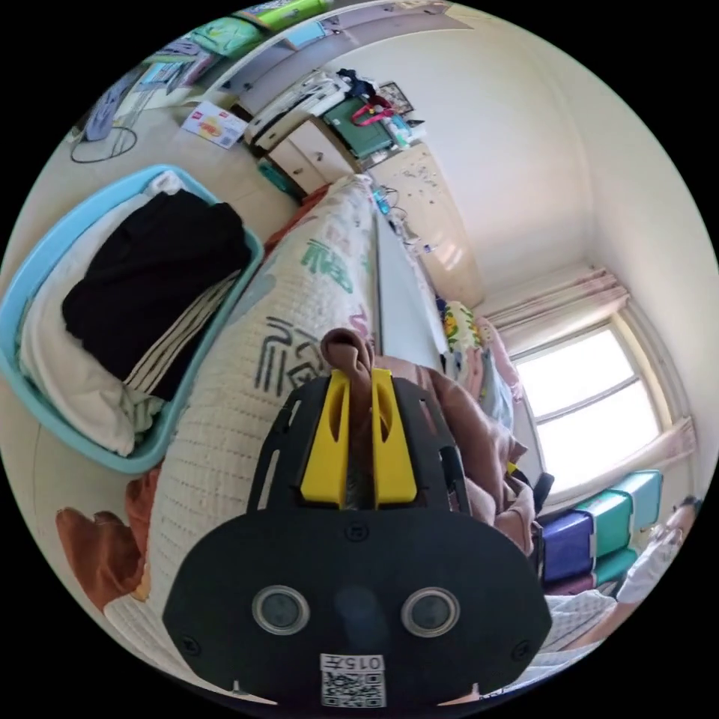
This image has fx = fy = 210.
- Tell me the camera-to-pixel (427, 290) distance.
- 1.50m
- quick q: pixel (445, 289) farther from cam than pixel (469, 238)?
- yes
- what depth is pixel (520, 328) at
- 1.84m
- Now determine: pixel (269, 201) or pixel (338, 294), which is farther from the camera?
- pixel (269, 201)
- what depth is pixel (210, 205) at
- 0.28m
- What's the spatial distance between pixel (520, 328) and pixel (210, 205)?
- 2.52m
